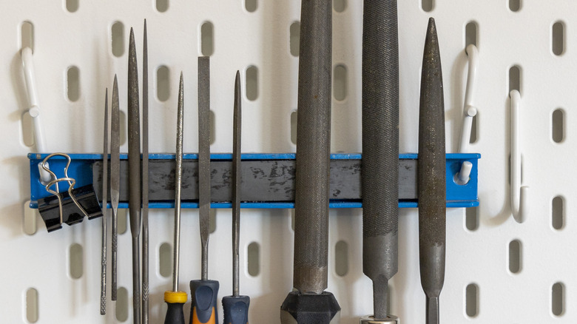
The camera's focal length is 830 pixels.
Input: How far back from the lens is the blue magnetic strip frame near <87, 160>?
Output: 370 millimetres
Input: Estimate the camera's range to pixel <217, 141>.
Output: 384 millimetres
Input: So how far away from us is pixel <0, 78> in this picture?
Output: 379 millimetres
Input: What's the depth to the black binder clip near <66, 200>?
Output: 364 millimetres
